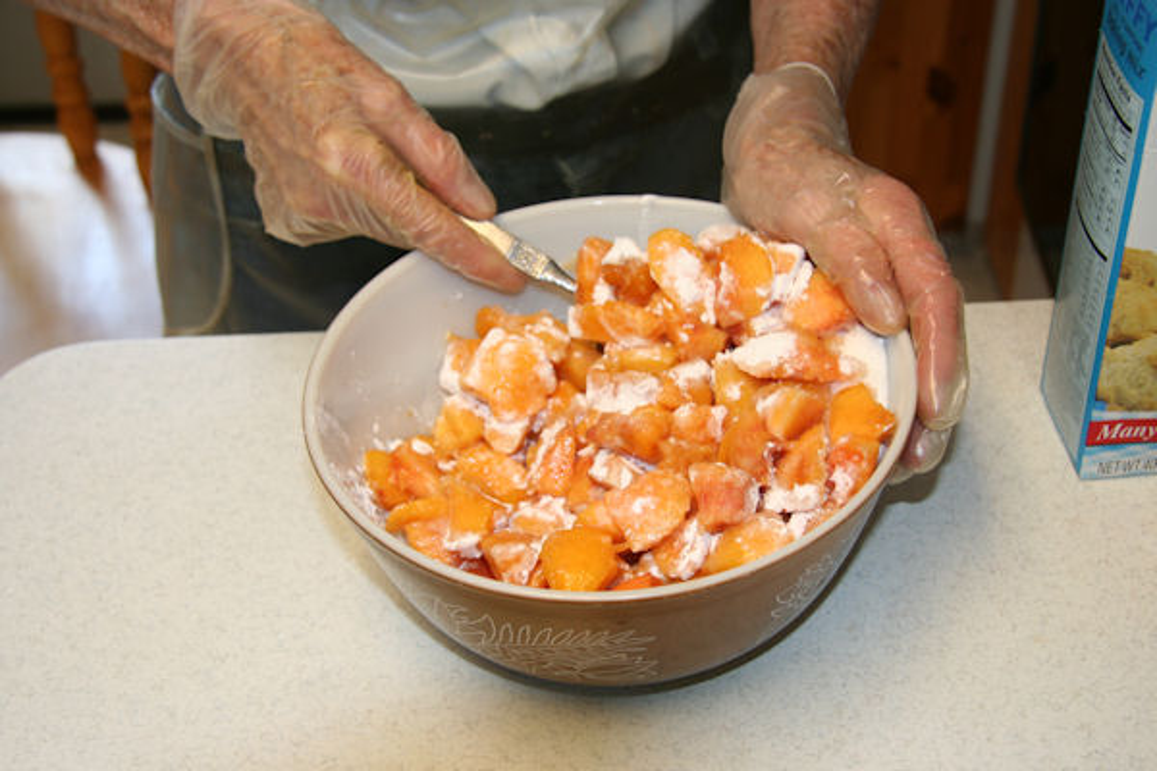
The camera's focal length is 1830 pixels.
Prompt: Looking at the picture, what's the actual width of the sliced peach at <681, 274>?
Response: 2.3 cm

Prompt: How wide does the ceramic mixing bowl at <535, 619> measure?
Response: 21.9 cm

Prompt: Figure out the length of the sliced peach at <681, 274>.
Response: 4.8 cm

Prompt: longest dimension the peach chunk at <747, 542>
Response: 3.6 cm

